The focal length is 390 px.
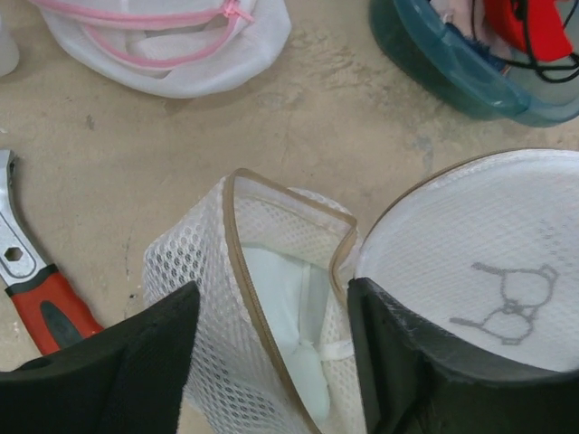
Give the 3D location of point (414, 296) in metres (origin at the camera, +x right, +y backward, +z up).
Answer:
(0.066, -0.200, -0.041)

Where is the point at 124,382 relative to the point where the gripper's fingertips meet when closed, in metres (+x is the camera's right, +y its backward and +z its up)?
(-0.032, 0.064, -0.009)

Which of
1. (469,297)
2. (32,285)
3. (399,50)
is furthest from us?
(399,50)

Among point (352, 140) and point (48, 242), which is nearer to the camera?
point (48, 242)

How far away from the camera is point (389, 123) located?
0.37 m

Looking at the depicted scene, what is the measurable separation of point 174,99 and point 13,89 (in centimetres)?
10.3

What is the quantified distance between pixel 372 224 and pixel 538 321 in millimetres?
176

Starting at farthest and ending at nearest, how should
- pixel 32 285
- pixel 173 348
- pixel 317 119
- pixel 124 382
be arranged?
pixel 317 119
pixel 32 285
pixel 173 348
pixel 124 382

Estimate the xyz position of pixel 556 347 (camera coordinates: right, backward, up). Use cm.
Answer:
(13.5, -18.9, -6.6)

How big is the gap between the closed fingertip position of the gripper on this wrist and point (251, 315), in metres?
0.02

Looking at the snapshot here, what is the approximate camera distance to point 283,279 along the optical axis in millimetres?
238

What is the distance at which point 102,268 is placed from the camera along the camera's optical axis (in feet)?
0.87

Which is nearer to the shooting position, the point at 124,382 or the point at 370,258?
the point at 124,382

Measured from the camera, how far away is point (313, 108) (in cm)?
34.5

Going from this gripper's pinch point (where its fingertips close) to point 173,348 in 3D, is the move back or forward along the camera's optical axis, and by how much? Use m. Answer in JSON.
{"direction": "back", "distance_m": 0.033}

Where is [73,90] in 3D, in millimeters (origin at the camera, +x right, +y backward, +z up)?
(-151, -275, 88)

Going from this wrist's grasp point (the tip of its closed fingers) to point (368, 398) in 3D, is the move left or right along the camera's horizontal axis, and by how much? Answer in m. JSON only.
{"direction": "right", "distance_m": 0.030}

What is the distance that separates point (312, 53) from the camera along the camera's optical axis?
0.35 meters

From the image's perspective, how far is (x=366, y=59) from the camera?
0.37 meters

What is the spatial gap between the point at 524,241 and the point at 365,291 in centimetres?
8.9

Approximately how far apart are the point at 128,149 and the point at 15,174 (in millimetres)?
71

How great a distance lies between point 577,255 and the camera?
0.545 ft

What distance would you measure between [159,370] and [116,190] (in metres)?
0.20

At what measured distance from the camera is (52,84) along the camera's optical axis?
27.0cm

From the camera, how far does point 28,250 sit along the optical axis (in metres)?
0.24

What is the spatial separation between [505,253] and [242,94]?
9.18 inches

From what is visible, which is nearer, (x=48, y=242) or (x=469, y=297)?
(x=469, y=297)
